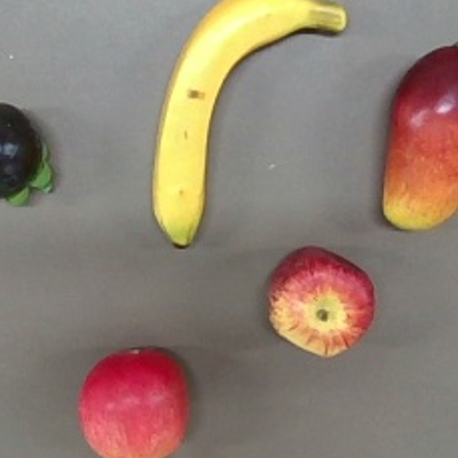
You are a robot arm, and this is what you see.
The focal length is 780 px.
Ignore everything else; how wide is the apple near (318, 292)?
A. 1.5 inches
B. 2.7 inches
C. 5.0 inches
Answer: B
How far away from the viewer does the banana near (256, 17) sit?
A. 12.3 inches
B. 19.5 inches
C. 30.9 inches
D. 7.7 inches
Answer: B
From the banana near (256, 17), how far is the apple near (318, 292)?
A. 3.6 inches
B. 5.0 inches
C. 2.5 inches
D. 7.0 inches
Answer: D
